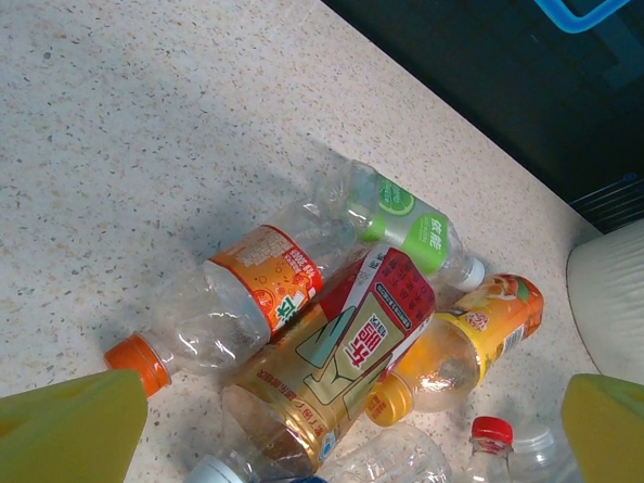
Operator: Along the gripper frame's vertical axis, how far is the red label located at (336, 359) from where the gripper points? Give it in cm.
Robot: down by 8.5 cm
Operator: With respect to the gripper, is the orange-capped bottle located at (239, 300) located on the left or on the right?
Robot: left
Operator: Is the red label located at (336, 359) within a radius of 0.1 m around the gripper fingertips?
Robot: no
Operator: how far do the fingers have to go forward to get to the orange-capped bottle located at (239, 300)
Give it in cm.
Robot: 11.1 cm
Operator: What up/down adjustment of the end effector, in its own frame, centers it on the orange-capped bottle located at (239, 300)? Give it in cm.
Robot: down by 5.4 cm
